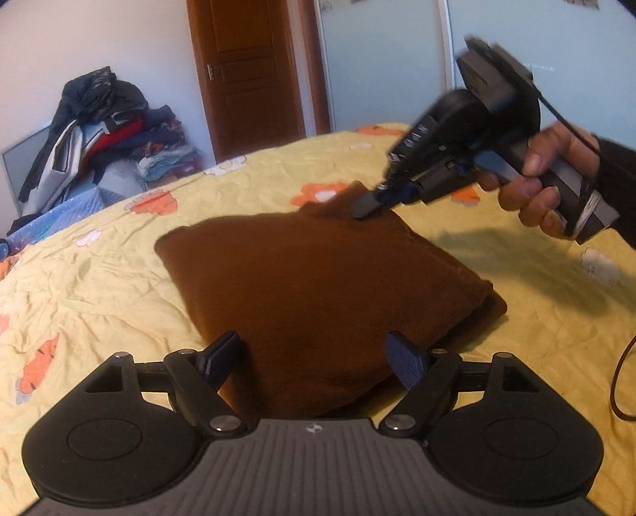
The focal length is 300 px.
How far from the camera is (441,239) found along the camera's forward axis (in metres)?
0.296

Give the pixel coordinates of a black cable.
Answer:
(613,389)

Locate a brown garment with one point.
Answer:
(318, 286)

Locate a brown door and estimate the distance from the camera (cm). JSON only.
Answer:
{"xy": [247, 75], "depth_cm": 197.9}

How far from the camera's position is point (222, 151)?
214.6 centimetres

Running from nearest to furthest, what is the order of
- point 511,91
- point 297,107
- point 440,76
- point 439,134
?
point 511,91, point 439,134, point 440,76, point 297,107

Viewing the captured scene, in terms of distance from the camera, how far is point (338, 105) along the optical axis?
52.70 inches

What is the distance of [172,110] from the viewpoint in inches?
70.91

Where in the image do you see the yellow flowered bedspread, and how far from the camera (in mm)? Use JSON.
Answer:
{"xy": [99, 278], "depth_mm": 307}

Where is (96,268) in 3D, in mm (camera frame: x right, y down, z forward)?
(-301, 8, 328)

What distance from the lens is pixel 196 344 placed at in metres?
0.219

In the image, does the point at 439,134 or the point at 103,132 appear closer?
the point at 439,134

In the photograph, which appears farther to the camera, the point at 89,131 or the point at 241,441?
the point at 89,131

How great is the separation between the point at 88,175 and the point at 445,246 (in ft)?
6.119

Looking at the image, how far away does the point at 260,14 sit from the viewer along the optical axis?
174.4cm

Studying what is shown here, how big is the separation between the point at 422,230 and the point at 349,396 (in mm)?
227

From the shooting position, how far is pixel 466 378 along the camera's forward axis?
0.084 metres

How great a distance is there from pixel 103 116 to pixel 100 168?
0.324 m

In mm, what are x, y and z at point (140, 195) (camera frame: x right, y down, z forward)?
(-386, -148, 563)

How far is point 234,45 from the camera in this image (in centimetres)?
180.0

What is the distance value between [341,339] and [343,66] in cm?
140.2
